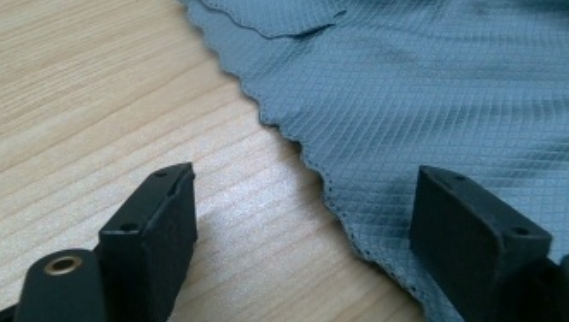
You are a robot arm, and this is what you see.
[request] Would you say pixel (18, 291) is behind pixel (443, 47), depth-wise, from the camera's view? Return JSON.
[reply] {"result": false}
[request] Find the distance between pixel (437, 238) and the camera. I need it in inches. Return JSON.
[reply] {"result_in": 3.2}
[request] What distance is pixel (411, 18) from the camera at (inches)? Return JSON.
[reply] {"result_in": 6.2}
